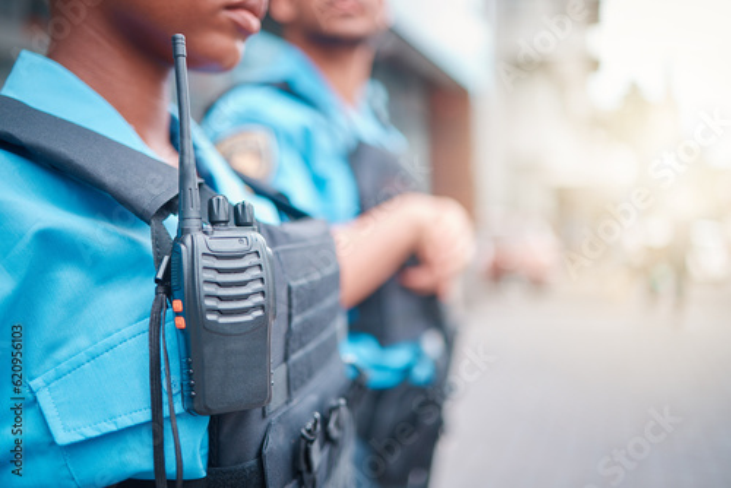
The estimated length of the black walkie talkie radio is 23.3 cm.
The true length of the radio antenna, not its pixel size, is 12.6 cm.
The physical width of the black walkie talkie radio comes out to 6.1 cm.
